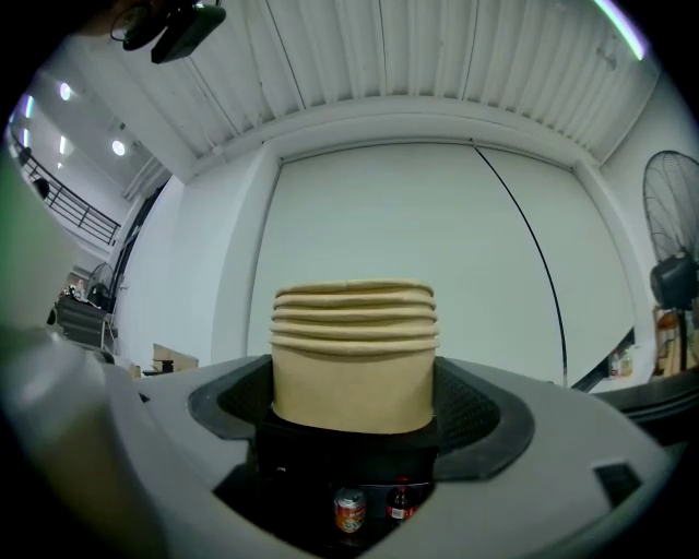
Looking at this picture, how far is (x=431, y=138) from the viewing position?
1.11 metres

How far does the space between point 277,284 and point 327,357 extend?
90.4 centimetres

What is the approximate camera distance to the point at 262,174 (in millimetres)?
1058

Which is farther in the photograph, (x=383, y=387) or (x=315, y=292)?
(x=315, y=292)

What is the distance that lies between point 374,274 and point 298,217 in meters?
0.63

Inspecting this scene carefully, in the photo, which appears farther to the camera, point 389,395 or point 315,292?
point 315,292

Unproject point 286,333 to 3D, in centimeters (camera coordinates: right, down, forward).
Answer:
(-3.3, 2.9, 7.9)

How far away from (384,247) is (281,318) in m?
0.81

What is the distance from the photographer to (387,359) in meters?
0.06

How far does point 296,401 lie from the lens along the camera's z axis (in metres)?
0.06

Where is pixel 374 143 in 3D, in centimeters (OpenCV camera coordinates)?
(19.7, -112.8, 117.6)

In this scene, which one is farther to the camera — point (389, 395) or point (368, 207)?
point (368, 207)

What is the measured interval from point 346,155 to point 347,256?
37.17 inches

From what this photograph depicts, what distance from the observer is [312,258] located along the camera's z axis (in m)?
0.90

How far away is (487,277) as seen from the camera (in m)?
0.71

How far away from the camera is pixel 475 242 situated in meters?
0.78

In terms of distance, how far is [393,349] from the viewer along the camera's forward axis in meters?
0.06

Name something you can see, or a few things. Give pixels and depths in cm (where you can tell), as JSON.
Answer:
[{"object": "container", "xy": [354, 349], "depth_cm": 6.3}, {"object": "small bottle", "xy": [401, 501]}, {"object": "can", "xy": [350, 511]}, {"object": "fridge", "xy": [317, 464]}]
